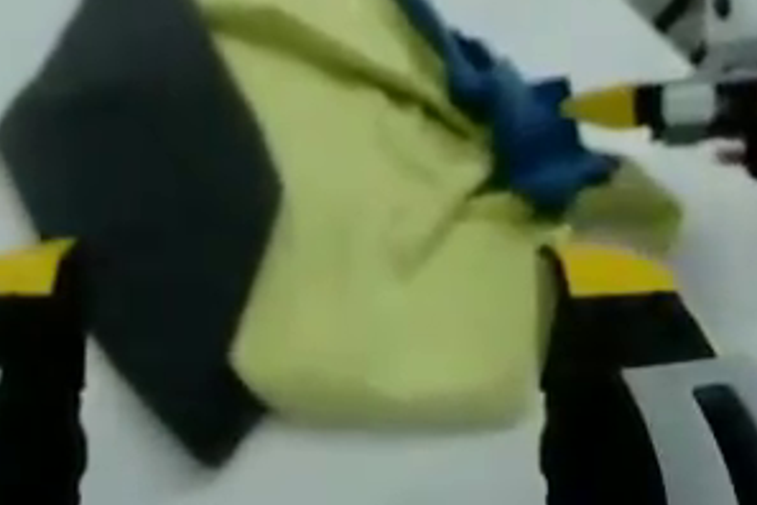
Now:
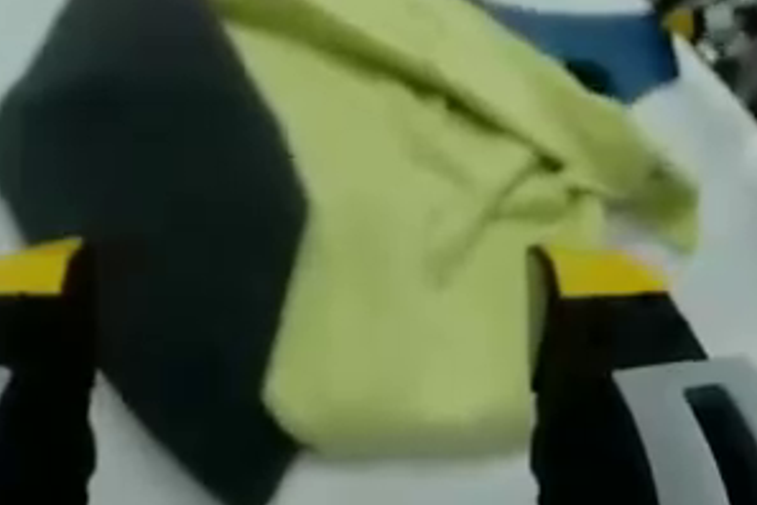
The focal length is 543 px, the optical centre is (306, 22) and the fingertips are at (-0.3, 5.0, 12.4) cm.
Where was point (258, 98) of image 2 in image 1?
[244, 104]
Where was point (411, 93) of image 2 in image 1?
[389, 101]
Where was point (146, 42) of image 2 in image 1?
[143, 52]
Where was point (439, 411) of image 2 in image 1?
[398, 386]
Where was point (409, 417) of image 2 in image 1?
[370, 391]
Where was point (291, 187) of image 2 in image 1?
[267, 185]
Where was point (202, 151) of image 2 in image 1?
[189, 149]
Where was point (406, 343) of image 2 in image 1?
[368, 324]
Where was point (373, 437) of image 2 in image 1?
[334, 406]
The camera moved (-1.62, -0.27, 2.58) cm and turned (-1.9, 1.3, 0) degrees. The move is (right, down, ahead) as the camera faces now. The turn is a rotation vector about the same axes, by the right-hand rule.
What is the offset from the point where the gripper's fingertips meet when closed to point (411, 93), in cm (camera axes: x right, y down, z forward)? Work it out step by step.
Same point in image 1: (389, 101)
Lens distortion: small
Corrected for the turn = (389, 101) rotated by (1.9, -1.3, 0) degrees = (376, 82)
Shift in x = 376 - 411 = -35 px
Pixels from centre = 376 - 306 = 70 px
Depth = (focal length · move right - pixels from centre · move ahead) / shift = (543 · (-1.62) - 70 · 2.58) / (-35) = (-879.66 - 180.6) / (-35) = -1060.26 / (-35) = 30.3 cm
Right of the camera = (x - centre x) · depth / focal length = (411 - 306) · 30.3 / 543 = 5.9 cm
Down from the camera = (y - centre y) · depth / focal length = (93 - 22) · 30.3 / 543 = 4.0 cm
From the fingertips = (right, down, depth) - fingertips = (5.9, 4.0, 30.3) - (-0.3, 5.0, 12.4) = (6.2, -1.0, 17.9) cm
Between the fingers? no
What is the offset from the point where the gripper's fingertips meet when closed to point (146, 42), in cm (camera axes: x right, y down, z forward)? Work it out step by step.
Same point in image 1: (143, 52)
Lens distortion: too large to triangulate
Estimated depth ≈ 23.3 cm
Right of the camera ≈ -7.1 cm
Down from the camera ≈ 0.9 cm
From the fingertips = (right, down, depth) - fingertips = (-7.1, 0.9, 23.3) - (-0.3, 5.0, 12.4) = (-6.8, -4.1, 10.9) cm
Between the fingers? no
